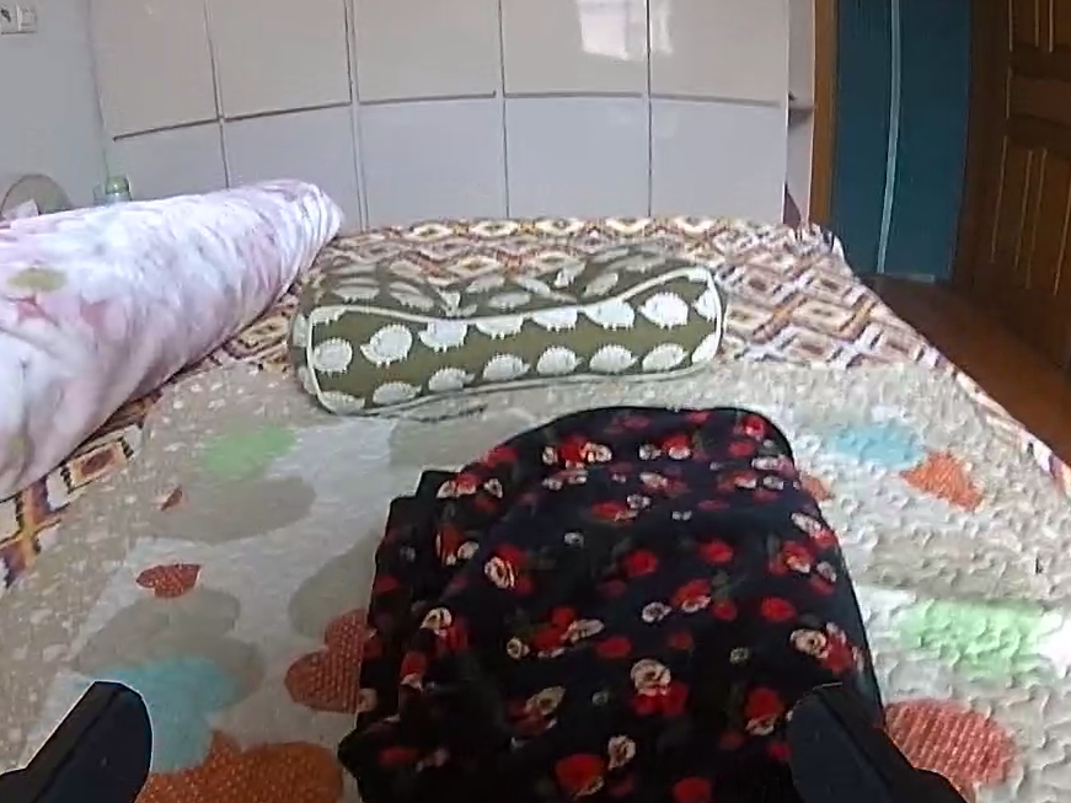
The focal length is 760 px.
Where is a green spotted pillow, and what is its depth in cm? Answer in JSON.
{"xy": [379, 336], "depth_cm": 66.9}
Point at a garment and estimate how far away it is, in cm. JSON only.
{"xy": [604, 614], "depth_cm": 32.7}
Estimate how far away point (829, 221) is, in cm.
292.4
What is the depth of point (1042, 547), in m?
0.457
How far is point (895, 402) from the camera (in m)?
0.689
